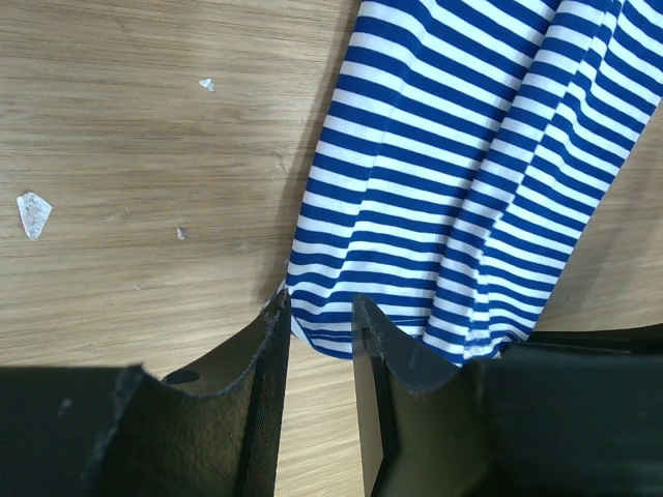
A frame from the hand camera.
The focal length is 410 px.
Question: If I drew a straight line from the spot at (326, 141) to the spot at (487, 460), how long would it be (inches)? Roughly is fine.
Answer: 5

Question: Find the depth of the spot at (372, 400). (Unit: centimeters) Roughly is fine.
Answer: 8

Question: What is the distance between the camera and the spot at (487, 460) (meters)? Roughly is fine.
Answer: 0.04

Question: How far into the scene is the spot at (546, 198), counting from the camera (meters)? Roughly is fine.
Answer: 0.21

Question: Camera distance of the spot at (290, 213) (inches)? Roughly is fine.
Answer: 7

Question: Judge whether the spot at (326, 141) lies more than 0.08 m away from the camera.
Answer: yes

